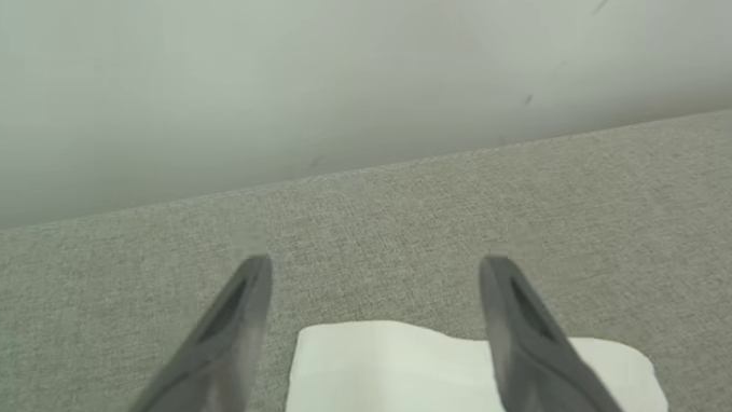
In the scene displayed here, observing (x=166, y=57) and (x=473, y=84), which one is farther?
(x=473, y=84)

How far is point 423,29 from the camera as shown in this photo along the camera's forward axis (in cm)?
31.7

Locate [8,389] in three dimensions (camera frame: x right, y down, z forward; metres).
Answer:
(-0.109, 0.056, 0.156)

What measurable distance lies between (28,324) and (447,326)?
14.0 cm

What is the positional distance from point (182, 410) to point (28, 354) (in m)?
0.127

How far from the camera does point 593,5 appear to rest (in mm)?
348

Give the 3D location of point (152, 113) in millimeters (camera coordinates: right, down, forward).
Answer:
(-121, -52, 300)

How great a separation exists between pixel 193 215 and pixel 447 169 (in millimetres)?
112

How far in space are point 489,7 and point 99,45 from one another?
218 mm

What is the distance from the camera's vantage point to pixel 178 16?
0.262 metres

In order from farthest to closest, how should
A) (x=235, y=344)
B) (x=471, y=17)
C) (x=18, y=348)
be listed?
(x=471, y=17) → (x=18, y=348) → (x=235, y=344)

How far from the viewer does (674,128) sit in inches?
10.74

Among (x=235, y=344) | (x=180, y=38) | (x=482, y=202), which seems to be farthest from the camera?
(x=180, y=38)

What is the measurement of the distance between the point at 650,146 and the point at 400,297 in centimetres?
16.1

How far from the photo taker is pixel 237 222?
0.212m

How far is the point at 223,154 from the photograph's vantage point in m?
0.339

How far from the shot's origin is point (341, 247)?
20.3 centimetres

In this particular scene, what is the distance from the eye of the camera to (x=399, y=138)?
0.382 metres

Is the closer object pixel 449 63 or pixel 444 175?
pixel 444 175

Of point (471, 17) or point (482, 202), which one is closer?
point (482, 202)

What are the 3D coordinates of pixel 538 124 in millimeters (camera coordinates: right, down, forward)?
(136, -64, 422)

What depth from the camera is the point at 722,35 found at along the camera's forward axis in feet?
1.358

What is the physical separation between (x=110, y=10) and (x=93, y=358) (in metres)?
0.168
